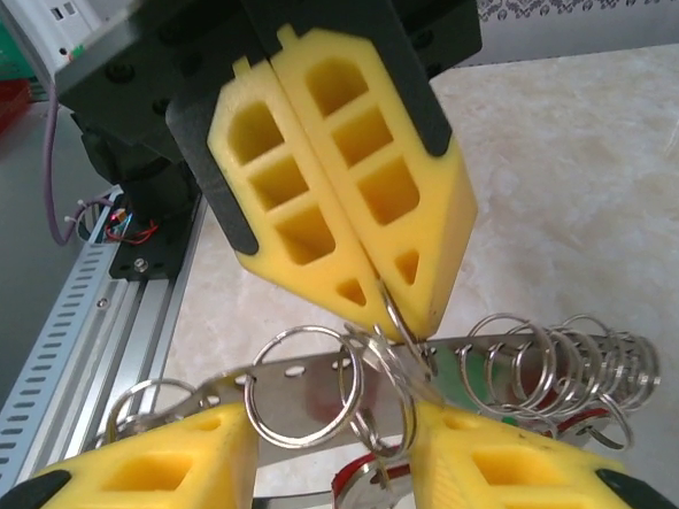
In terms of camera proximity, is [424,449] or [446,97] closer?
[424,449]

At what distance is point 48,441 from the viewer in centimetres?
34.0

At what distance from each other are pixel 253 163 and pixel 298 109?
1.4cm

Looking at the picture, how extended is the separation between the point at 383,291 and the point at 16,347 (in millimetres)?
441

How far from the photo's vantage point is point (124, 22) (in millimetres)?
98

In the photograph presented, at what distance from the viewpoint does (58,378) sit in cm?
37.5

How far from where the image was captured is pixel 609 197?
17.66 inches

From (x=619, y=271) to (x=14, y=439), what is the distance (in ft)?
1.678

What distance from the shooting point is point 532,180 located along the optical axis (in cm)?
47.5

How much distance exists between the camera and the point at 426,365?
90 mm

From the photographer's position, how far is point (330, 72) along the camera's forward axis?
0.089m

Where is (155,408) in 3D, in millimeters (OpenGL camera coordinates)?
(-144, -120, -349)

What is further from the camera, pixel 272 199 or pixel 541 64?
pixel 541 64

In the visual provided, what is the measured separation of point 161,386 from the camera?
0.360m

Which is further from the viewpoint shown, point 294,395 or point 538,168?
point 538,168

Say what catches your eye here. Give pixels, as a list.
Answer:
- keyring [308,388]

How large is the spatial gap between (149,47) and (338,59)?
0.044 meters

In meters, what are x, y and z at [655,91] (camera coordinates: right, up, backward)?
(0.390, 0.202, -0.559)
